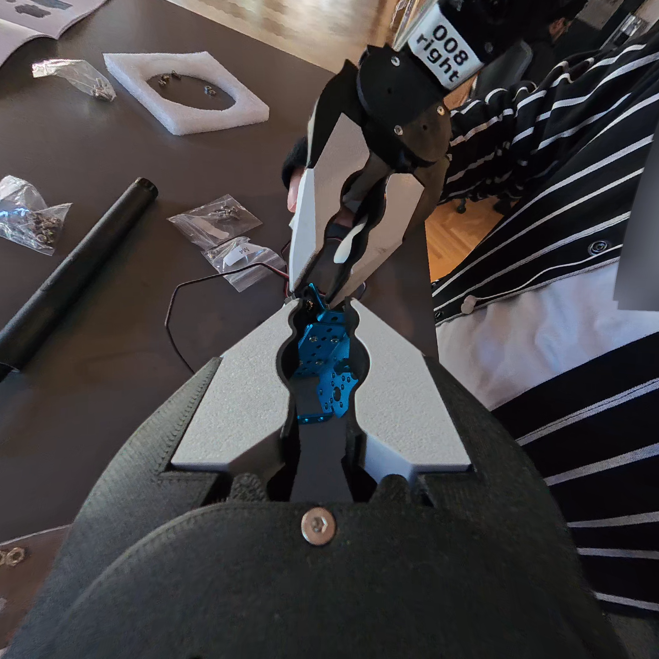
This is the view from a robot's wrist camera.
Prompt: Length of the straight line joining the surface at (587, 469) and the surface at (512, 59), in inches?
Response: 93.7 in

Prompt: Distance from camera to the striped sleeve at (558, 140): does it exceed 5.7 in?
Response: yes

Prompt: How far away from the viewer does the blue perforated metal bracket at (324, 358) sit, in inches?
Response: 6.9 in

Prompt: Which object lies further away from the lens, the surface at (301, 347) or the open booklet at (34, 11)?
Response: the open booklet at (34, 11)

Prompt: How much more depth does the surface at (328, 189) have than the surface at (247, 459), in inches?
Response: 3.4 in

